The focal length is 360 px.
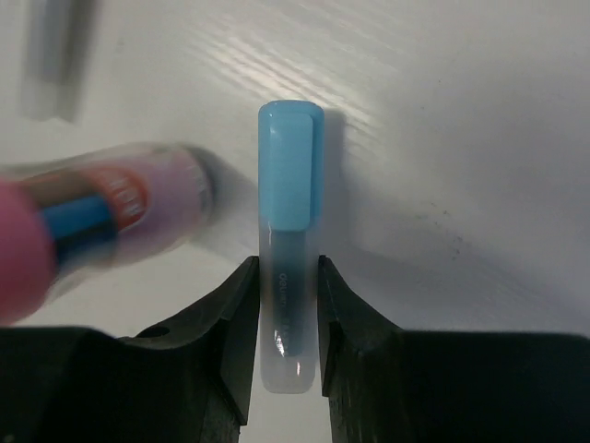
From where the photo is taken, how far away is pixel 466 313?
0.156 metres

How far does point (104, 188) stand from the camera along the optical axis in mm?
120

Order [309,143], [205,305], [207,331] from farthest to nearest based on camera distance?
[309,143]
[205,305]
[207,331]

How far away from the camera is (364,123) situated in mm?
146

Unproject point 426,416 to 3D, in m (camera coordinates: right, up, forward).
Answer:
(0.010, -0.016, 0.029)

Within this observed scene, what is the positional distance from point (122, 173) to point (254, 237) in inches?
2.51

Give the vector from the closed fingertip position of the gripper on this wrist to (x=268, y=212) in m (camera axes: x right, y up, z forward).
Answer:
(-0.006, 0.021, -0.023)

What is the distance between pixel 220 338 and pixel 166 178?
0.288 ft

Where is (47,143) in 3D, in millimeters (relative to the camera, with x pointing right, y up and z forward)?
(-131, 38, 183)

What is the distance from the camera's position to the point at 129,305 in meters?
0.198

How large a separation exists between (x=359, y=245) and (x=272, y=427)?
0.117 m

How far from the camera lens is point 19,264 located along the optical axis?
3.61 inches

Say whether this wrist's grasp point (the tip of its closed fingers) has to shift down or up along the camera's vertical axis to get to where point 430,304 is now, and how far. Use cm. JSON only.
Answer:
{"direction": "down", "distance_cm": 1.8}

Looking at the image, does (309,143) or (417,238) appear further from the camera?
(417,238)

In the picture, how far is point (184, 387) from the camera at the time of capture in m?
0.055

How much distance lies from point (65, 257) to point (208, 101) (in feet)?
0.287

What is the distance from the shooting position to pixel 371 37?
5.40 inches

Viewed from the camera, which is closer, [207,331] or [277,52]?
[207,331]

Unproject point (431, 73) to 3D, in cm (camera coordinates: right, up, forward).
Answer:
(4.9, 5.5, 13.6)

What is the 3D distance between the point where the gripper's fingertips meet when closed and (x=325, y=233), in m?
0.024

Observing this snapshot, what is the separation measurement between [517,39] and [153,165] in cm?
14.3

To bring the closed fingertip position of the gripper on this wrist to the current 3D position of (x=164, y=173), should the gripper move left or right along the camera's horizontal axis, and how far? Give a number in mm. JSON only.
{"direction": "left", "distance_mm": 50}

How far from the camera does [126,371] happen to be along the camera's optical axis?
4.4 cm

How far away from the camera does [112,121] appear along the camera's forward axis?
0.171 metres

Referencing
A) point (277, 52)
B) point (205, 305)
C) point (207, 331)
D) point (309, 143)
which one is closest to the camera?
point (207, 331)

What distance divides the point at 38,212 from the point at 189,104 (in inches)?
3.22

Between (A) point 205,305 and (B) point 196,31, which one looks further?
(B) point 196,31
